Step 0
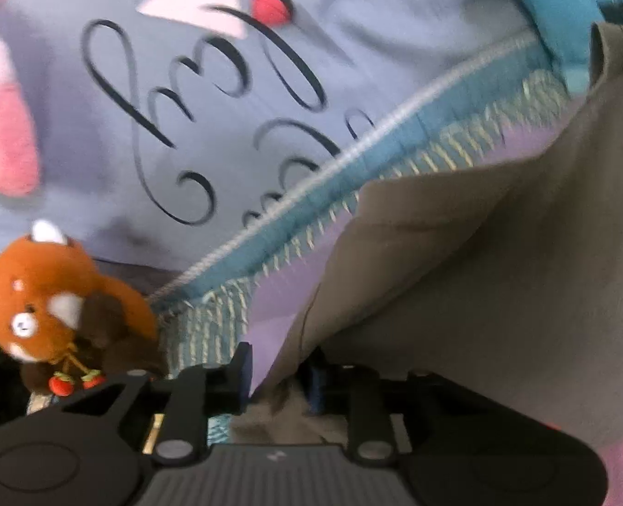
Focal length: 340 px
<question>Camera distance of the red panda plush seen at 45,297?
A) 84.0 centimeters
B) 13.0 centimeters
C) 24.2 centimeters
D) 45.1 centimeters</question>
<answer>C) 24.2 centimeters</answer>
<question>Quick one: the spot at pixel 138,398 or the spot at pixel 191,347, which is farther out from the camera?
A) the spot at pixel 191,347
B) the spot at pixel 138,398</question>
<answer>A) the spot at pixel 191,347</answer>
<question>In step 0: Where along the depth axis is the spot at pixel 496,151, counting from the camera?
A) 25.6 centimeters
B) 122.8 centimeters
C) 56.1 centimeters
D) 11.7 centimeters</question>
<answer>A) 25.6 centimeters</answer>
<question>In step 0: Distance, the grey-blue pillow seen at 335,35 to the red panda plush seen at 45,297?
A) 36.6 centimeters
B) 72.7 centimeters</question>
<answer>A) 36.6 centimeters</answer>
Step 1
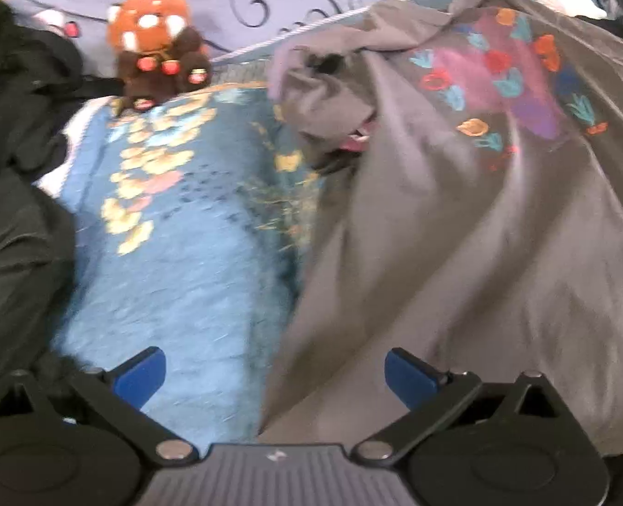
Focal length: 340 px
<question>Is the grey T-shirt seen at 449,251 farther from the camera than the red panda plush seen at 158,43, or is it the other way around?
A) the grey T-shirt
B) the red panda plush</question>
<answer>B) the red panda plush</answer>
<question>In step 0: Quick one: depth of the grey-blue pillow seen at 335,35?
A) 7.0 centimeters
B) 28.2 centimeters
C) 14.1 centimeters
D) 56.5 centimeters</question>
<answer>B) 28.2 centimeters</answer>
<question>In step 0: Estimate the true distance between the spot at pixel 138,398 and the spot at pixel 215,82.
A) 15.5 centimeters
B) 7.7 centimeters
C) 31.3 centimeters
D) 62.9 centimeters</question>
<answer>C) 31.3 centimeters</answer>
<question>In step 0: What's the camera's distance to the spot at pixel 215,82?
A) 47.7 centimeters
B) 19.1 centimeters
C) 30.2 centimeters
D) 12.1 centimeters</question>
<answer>C) 30.2 centimeters</answer>
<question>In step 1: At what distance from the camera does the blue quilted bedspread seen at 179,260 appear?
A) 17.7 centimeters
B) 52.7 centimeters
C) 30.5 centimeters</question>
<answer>C) 30.5 centimeters</answer>
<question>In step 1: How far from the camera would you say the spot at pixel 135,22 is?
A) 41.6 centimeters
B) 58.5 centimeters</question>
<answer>A) 41.6 centimeters</answer>
